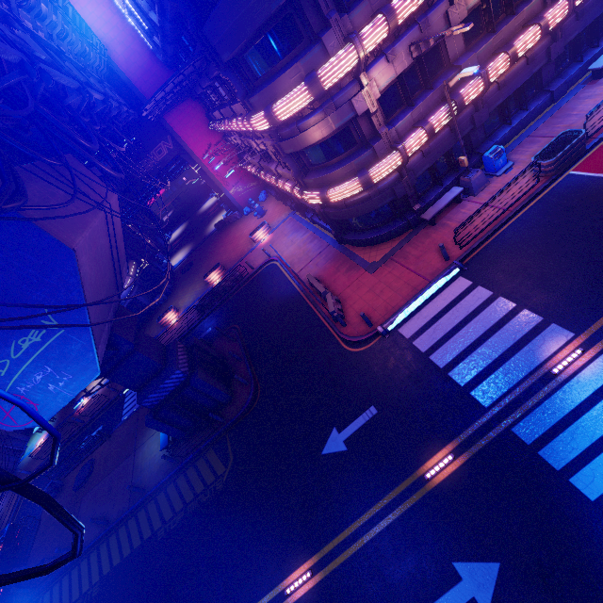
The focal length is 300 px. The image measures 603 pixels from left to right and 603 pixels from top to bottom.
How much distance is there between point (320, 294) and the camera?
18219 millimetres

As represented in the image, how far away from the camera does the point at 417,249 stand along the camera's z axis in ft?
53.5

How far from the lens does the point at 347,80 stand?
12.9m

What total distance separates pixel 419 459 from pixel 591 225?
36.9 ft

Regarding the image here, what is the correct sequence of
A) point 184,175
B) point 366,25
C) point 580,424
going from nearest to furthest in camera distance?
point 580,424 → point 366,25 → point 184,175

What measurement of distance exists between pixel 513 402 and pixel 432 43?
1394 centimetres

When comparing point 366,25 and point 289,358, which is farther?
point 289,358

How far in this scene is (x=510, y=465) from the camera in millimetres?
8945

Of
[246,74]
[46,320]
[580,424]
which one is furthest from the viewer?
[246,74]

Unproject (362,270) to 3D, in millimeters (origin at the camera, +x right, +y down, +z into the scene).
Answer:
(3603, -1815, 17875)

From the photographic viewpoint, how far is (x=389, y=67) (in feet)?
43.0

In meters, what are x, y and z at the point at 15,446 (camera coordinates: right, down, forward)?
(-30.07, 15.21, 31.70)

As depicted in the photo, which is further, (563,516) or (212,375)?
(212,375)

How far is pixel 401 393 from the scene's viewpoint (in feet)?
40.0

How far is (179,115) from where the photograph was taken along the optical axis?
99.8 ft

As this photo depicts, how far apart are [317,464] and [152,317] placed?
28.1 metres

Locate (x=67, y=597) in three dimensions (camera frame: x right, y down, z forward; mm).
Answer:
(-12425, 15725, 16000)

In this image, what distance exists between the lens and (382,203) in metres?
16.4

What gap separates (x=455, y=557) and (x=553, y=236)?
40.2 feet

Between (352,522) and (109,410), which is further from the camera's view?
(109,410)

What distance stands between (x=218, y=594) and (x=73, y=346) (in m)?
10.9

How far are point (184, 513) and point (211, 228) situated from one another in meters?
34.5

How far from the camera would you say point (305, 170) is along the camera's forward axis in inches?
679
